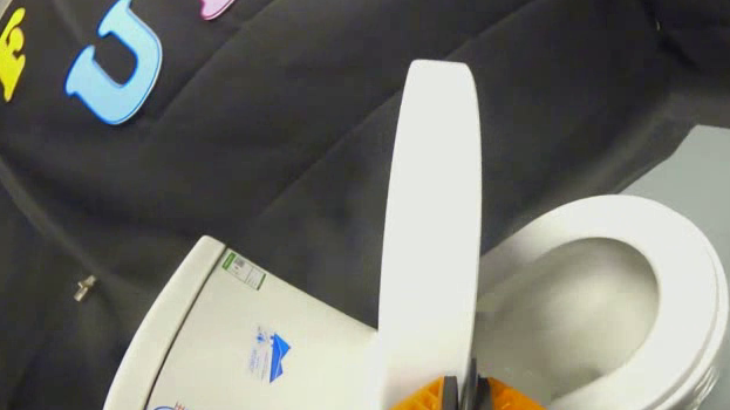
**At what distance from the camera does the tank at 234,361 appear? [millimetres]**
378

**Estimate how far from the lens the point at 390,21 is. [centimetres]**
70

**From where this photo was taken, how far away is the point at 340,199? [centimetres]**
90

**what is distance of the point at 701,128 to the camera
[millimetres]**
638

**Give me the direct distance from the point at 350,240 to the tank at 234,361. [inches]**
23

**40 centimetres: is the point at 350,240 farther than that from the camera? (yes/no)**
yes

